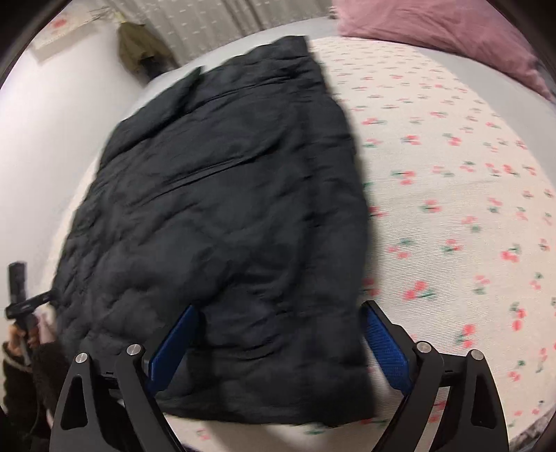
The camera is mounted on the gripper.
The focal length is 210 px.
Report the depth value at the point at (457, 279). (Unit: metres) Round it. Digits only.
0.09
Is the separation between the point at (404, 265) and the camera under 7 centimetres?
no
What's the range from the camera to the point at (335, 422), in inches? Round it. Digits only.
3
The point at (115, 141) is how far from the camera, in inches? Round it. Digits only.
13
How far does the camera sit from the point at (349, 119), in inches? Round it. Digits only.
7
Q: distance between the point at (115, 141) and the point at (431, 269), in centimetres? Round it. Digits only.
56
